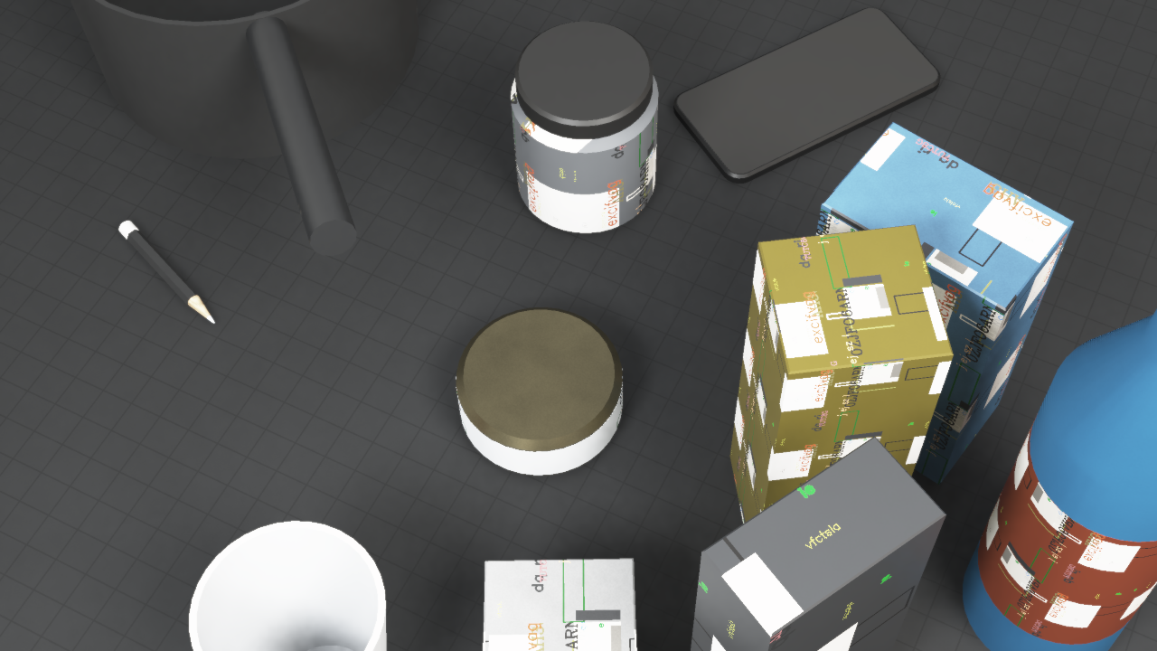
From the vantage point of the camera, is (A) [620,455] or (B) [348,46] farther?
(B) [348,46]

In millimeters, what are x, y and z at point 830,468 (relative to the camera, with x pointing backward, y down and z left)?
(-610, 55, -96)

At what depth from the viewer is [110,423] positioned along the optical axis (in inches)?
33.17

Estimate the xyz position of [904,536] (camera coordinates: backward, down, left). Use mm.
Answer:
(-594, 78, -121)

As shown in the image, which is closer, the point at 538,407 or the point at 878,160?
the point at 878,160

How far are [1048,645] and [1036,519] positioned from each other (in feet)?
0.322

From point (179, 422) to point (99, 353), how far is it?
65 mm

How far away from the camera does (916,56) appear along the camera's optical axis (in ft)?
3.143

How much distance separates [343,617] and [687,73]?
40.2cm

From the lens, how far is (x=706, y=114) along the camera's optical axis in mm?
937

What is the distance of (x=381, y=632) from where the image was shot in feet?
2.185

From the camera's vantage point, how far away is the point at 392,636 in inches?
30.57

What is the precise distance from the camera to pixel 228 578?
0.690 metres

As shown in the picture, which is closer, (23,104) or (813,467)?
(813,467)

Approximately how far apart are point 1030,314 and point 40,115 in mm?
584

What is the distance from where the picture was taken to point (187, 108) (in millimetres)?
900

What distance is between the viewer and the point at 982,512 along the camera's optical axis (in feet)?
2.645
